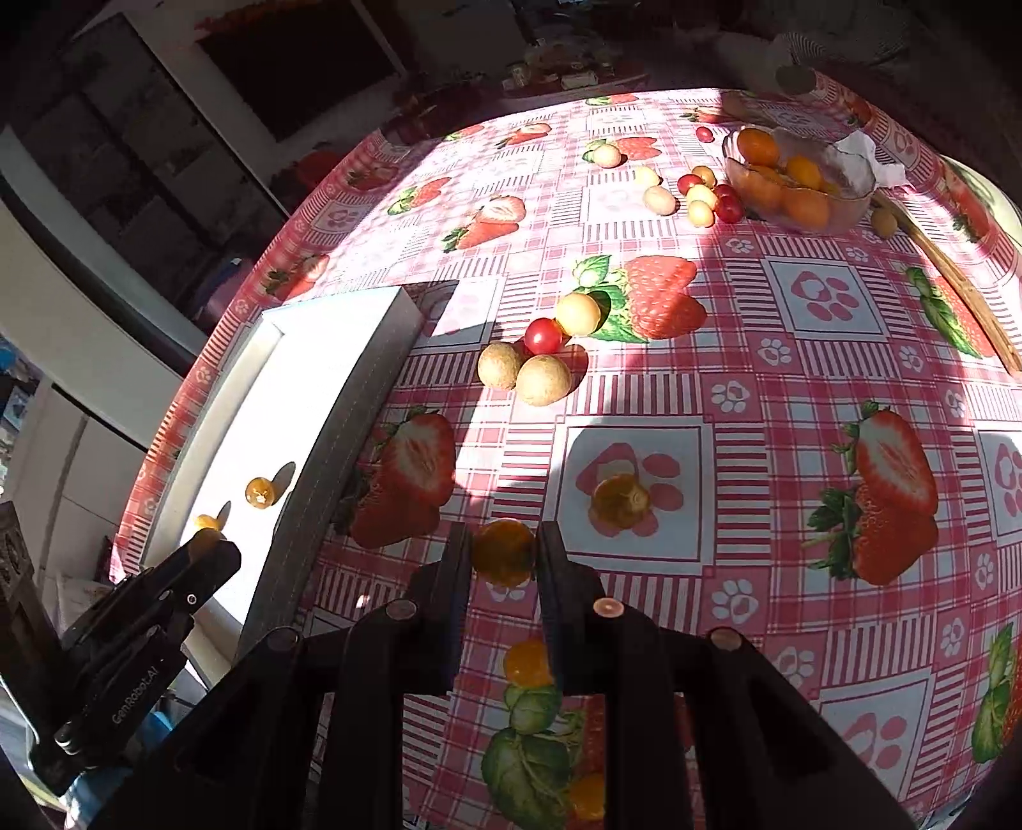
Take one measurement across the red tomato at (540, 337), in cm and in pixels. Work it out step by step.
Physical span ≈ 2.1 cm
Edges: (524, 343), (561, 331)
Span in pixels = √((561 − 524)² + (343 − 331)²) = 39 px
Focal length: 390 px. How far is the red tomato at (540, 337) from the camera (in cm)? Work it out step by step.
Depth = focal length × physical span ÷ span in pixels = 390 × 2.1 ÷ 39 = 21.0 cm
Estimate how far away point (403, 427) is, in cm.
22.8
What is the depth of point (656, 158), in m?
0.284
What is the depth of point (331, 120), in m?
1.854
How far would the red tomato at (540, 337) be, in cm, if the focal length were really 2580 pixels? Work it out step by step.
Depth = focal length × physical span ÷ span in pixels = 2580 × 2.1 ÷ 39 = 138.9 cm
